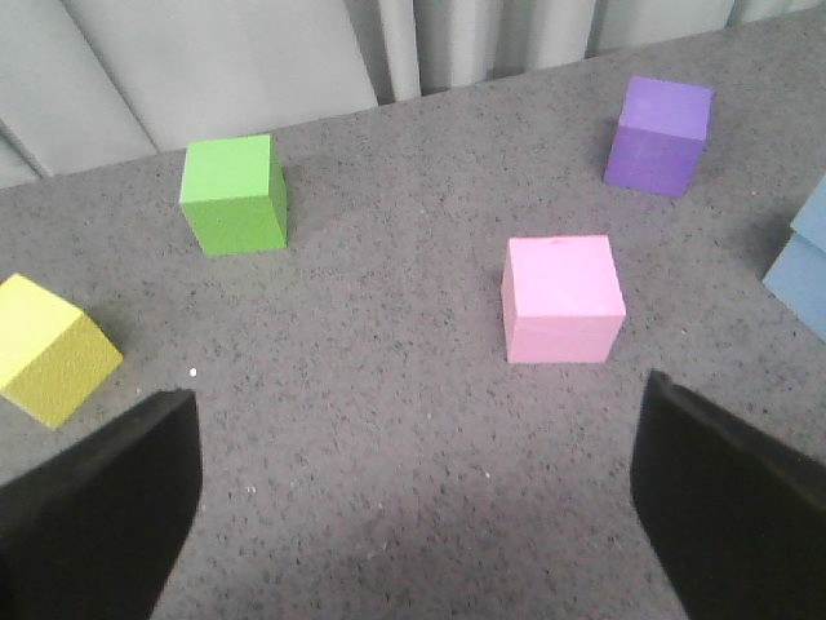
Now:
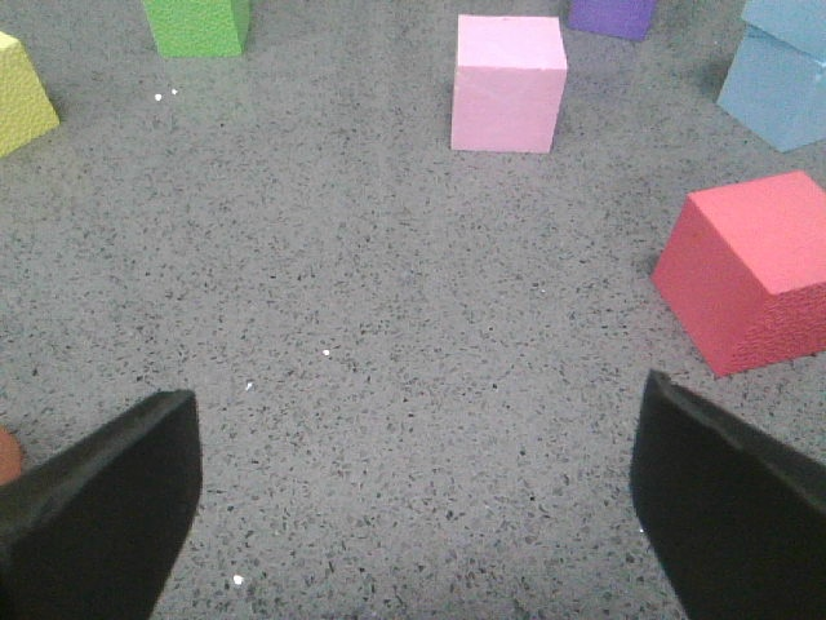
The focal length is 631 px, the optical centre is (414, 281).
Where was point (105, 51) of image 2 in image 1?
[150, 251]
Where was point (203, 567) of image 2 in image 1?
out of view
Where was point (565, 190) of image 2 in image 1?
[626, 413]
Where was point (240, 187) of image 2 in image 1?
[312, 432]
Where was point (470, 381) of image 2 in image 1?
out of view
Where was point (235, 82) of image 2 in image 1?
[285, 285]
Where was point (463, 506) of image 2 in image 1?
out of view
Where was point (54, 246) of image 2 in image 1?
hidden
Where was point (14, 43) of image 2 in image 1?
[79, 315]
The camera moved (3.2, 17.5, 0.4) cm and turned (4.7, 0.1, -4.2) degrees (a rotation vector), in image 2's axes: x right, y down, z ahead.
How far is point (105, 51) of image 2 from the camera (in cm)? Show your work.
In image 1: (150, 251)
Lens distortion: small
Corrected for the turn = (150, 251) rotated by (-4.7, -0.1, 4.2) degrees = (150, 283)
Disparity in y = 283 - 51 = 232 px
Pixels from centre = 283 - 281 = 2 px
Depth = (focal length * move down - pixels from centre * move ahead) / disparity = (631 * 17.5 - 2 * 0.4) / 232 = (11042.5 - 0.8) / 232 = 11041.7 / 232 = 47.6 cm
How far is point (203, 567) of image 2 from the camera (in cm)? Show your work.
In image 1: out of view, so can't triangulate
Depth ≈ 23.6 cm
